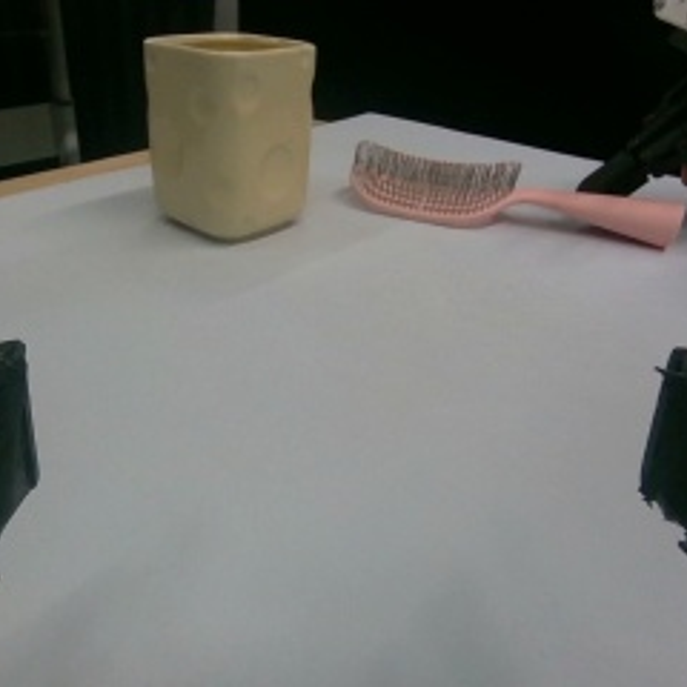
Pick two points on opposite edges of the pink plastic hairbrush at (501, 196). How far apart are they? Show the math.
Physical size ≈ 21.9 cm
Endpoints: (353, 176), (682, 222)
Size in the image = √((682 − 353)² + (222 − 176)²) = 332 px
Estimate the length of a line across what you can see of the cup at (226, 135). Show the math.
Physical size ≈ 9.9 cm
Endpoints: (150, 135), (310, 135)
Size in the image = 310 − 150 = 160 px
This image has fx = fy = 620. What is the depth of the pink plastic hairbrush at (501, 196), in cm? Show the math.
Depth = focal length × physical size / size in the image = 620 × 21.9 / 332 = 40.9 cm
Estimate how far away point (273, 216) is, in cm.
39.4
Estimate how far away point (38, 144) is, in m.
1.786
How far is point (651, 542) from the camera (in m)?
0.200
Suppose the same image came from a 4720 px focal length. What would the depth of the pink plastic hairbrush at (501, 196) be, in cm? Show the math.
Depth = focal length × physical size / size in the image = 4720 × 21.9 / 332 = 311.3 cm
